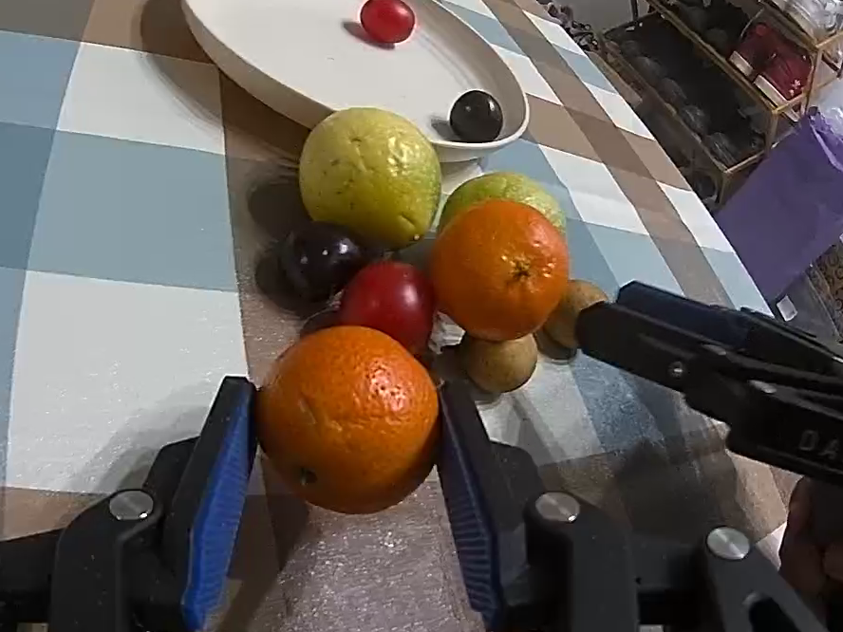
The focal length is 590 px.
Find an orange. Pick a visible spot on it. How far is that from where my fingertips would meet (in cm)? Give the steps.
Where the fingertips would meet: pixel (342, 396), depth ≈ 13.1 cm
Orange: pixel (346, 417), depth ≈ 10.4 cm
Ahead = object depth − fingertip depth = 10.4 − 13.1 = -2.7 cm
Right of the fingertips ≈ 0.1 cm
Down from the fingertips ≈ -0.3 cm
Straight-line distance = √(ahead² + right² + down²) = √((-2.7)² + 0.1² + (-0.3)²) = 2.7 cm
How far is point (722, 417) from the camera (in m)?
0.136
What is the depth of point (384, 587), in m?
0.134
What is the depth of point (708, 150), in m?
1.356
